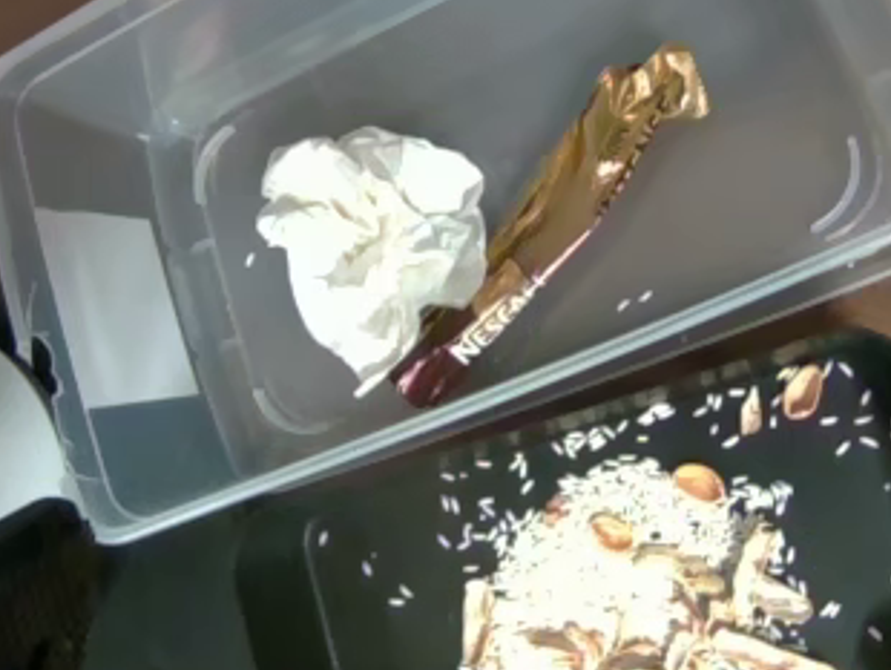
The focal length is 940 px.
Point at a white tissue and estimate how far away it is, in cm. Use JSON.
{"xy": [372, 217], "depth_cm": 35.5}
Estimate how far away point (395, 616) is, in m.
0.384
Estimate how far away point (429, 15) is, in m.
0.410
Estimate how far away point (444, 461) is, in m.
0.386
